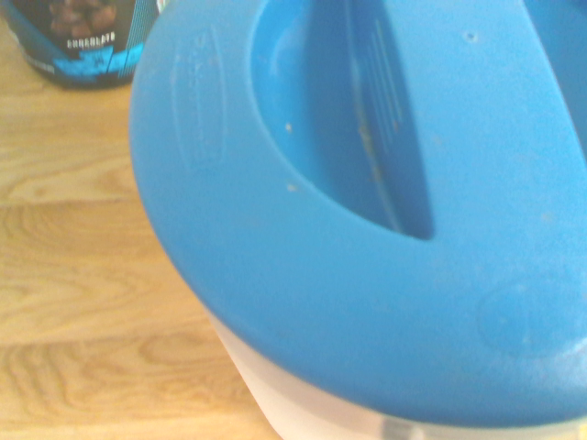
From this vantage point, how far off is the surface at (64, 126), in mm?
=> 421 mm
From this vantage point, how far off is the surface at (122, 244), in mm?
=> 370 mm
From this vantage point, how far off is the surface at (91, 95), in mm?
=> 438 mm
